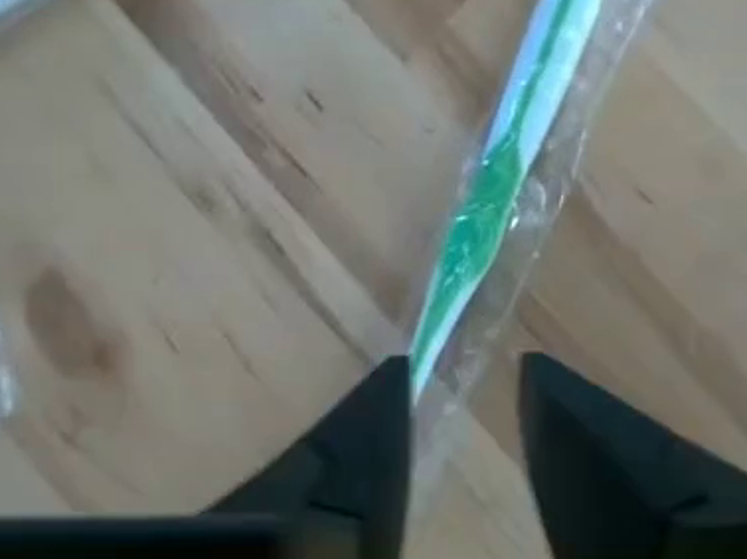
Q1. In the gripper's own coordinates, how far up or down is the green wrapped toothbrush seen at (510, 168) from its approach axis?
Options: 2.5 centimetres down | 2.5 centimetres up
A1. 2.5 centimetres up

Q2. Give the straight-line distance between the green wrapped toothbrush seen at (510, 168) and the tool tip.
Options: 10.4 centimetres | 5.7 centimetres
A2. 5.7 centimetres

